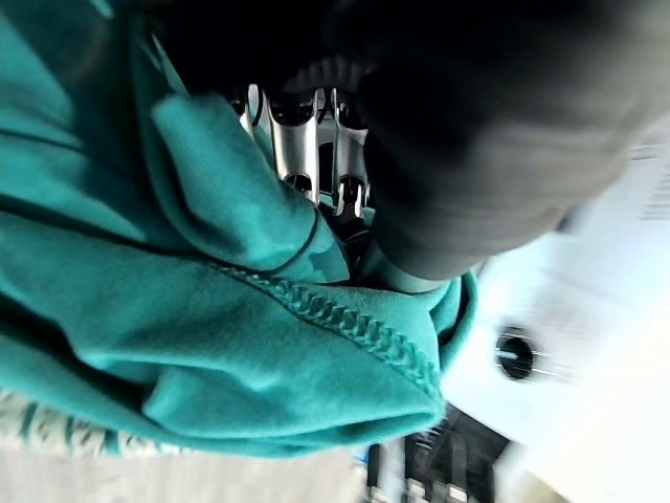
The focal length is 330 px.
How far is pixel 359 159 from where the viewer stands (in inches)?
3.92

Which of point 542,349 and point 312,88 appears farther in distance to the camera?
point 542,349

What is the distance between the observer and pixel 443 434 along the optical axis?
0.408 meters

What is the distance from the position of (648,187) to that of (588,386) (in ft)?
0.624

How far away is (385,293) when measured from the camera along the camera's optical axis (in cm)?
7.9

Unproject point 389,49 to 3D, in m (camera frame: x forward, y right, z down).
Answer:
(0.051, 0.007, -0.035)

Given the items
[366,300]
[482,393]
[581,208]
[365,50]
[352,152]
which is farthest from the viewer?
[482,393]

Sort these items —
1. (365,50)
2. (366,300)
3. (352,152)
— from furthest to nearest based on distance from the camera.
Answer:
(352,152) → (366,300) → (365,50)

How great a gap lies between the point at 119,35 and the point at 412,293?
0.110 meters

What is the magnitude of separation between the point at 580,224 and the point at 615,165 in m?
0.297

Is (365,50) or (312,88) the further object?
(312,88)

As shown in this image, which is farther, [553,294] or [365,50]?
[553,294]

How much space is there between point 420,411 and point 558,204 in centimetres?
5.3

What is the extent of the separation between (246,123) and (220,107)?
1.5 cm

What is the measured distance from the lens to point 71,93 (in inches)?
3.58

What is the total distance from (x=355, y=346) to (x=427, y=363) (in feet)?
0.064

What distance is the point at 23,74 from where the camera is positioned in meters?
0.087

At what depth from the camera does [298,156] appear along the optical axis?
99 mm

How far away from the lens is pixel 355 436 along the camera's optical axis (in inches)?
3.21

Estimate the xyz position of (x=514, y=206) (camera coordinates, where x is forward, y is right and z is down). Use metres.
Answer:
(0.063, 0.033, -0.012)

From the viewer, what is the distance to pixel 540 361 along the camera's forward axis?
33.5 cm

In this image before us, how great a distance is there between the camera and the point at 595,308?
30.4 cm

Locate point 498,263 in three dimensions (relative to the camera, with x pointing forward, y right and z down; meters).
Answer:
(0.341, 0.163, -0.008)
